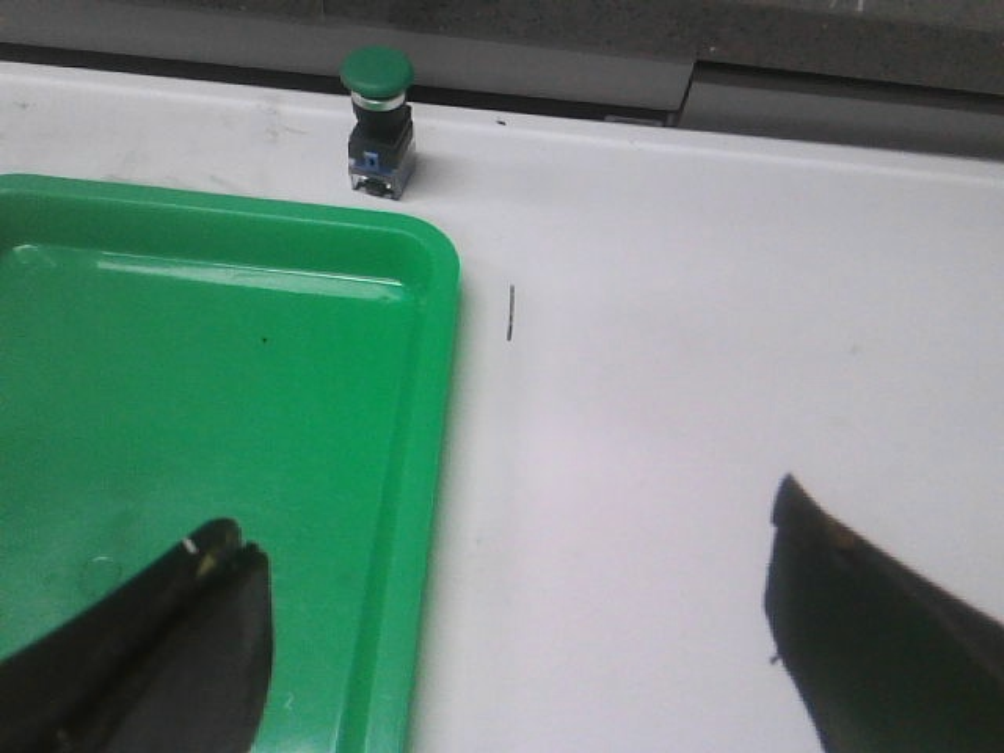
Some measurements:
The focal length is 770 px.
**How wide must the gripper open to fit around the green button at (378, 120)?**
3.3 cm

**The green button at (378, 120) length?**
7.8 cm

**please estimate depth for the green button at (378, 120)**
41.7 cm

